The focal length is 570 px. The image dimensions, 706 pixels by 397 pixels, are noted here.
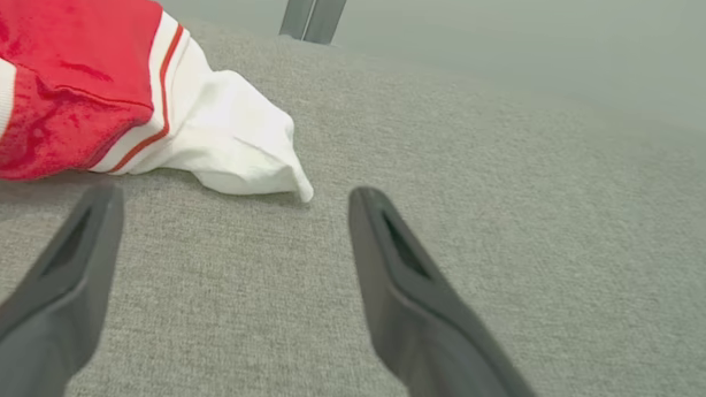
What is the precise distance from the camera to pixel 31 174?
0.637 ft

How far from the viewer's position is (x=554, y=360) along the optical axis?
255 mm

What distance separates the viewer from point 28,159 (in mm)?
191

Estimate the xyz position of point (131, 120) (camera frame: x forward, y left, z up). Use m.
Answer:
(0.205, 0.085, 0.031)

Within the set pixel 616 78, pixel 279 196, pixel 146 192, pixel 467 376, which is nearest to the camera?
pixel 467 376

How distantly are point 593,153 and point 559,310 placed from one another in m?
0.18

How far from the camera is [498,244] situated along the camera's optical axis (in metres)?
0.30

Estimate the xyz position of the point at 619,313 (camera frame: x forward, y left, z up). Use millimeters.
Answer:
(293, -120, -53)

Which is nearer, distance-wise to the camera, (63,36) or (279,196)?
(63,36)

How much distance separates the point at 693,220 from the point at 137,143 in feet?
1.13

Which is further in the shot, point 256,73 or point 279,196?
point 256,73

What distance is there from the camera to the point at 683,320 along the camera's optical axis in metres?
0.31

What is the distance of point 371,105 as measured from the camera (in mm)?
374

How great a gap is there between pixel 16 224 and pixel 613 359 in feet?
0.83

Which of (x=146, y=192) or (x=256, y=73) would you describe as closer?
(x=146, y=192)

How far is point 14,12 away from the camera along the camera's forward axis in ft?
0.65

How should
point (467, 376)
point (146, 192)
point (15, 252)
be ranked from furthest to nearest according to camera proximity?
point (146, 192)
point (15, 252)
point (467, 376)

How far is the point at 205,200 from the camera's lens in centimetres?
24.7

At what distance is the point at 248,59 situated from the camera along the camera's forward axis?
0.37 metres

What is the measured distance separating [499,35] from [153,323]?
71.7cm

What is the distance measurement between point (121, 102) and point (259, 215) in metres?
0.08

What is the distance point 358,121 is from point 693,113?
0.77 m

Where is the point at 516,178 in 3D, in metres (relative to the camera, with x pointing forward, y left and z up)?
(0.357, -0.093, 0.012)
